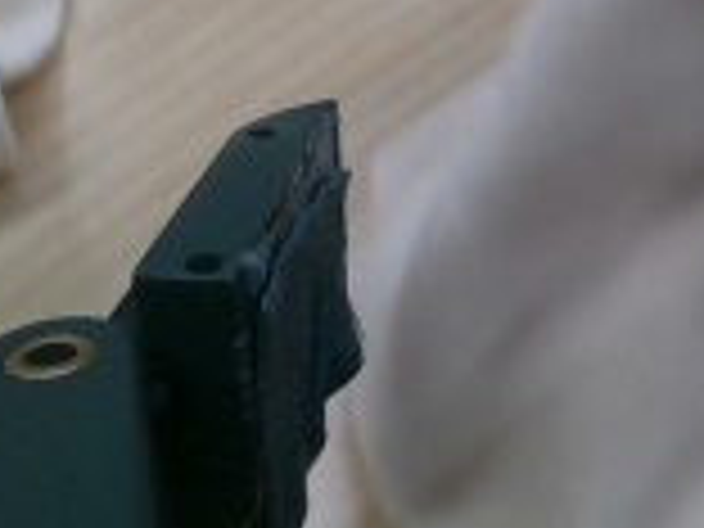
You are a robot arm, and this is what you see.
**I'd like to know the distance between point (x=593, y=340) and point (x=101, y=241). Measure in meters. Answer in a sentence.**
Point (x=593, y=340) and point (x=101, y=241) are 0.080 m apart.

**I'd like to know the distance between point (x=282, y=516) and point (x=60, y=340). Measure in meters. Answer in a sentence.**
Point (x=282, y=516) and point (x=60, y=340) are 0.022 m apart.

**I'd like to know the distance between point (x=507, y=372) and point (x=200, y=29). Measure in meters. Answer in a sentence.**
Point (x=507, y=372) and point (x=200, y=29) are 0.093 m apart.

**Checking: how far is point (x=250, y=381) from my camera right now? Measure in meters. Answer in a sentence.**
The distance between the lens and point (x=250, y=381) is 0.075 m.

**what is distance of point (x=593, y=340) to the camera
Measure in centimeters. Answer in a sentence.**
The depth of point (x=593, y=340) is 14.0 cm.

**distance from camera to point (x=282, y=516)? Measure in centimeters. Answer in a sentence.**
Seen from the camera, point (x=282, y=516) lies at a depth of 8.2 cm.

